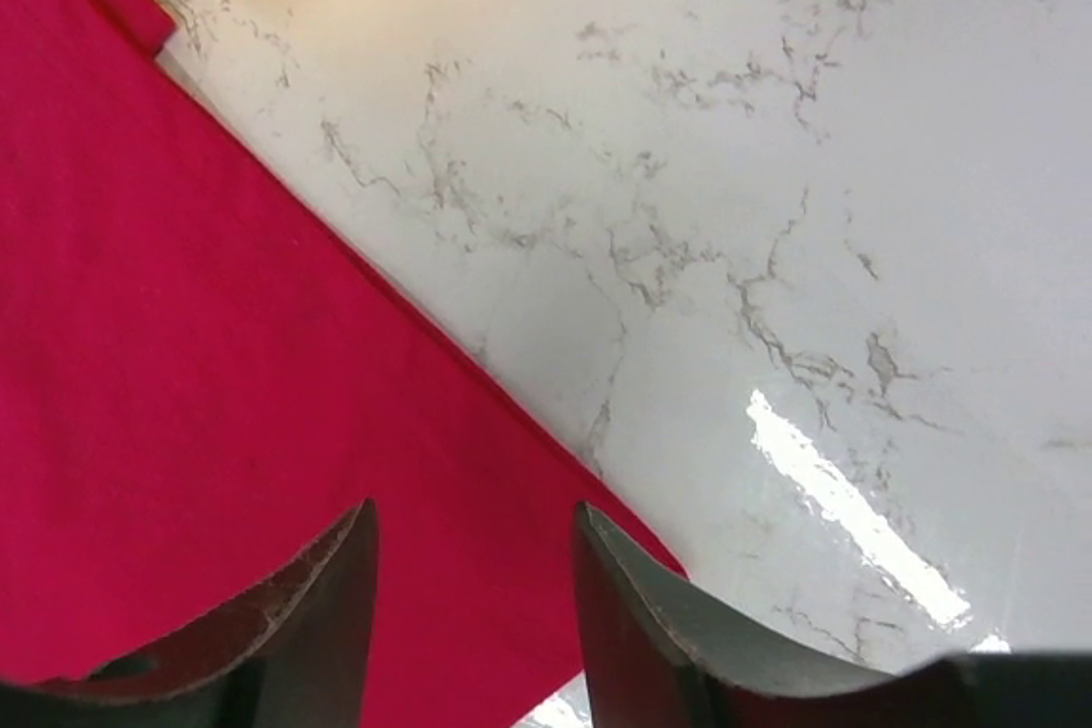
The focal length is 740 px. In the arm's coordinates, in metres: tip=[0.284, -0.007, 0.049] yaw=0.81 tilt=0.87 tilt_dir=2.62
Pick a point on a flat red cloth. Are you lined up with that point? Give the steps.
Flat red cloth: pixel (107, 382)
Going straight down, the gripper lands at: (515, 500)
Offset right in the picture ≈ -0.119 m
Offset up in the picture ≈ 0.031 m
Picture right, in the arm's axes = (cos(yaw), sin(yaw)) = (cos(0.81), sin(0.81)) = (0.689, 0.724)
Picture up, in the arm's axes = (-sin(yaw), cos(yaw)) = (-0.724, 0.689)
Move = offset right × picture right + offset up × picture up = -0.119 × (0.689, 0.724) + 0.031 × (-0.724, 0.689) = (-0.104, -0.065) m
Target = tip + move = (0.284, -0.007) + (-0.104, -0.065) = (0.180, -0.072) m
Distance to move = √((-0.104)² + (-0.065)²) = 0.123 m
Lined up (within 0.02 m)? 0.123 ≥ 0.02, so no
